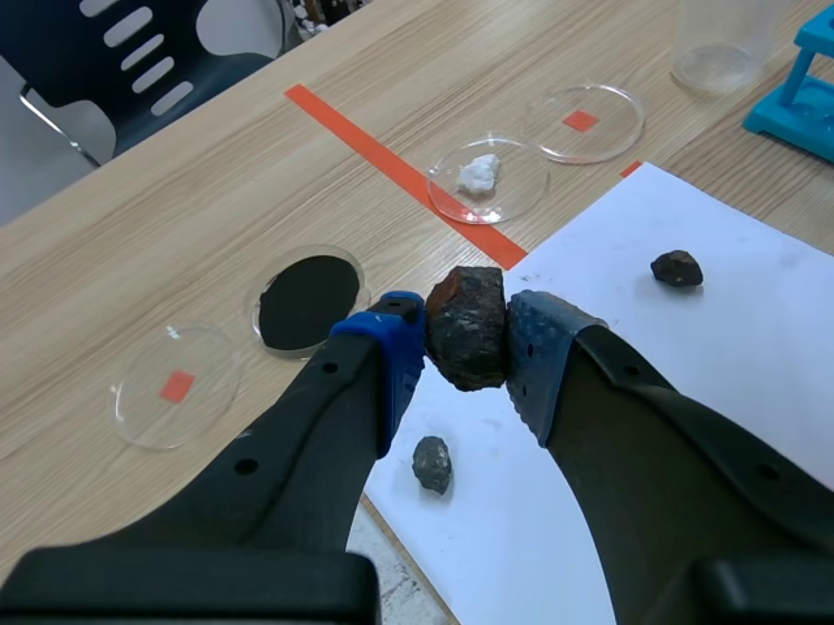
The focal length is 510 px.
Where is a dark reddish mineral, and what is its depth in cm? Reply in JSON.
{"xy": [468, 326], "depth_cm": 14.0}
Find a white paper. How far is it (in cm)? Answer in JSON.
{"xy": [744, 339], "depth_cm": 28.8}
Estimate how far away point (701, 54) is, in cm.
37.9
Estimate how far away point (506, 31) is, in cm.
49.7
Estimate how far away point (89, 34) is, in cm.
93.8
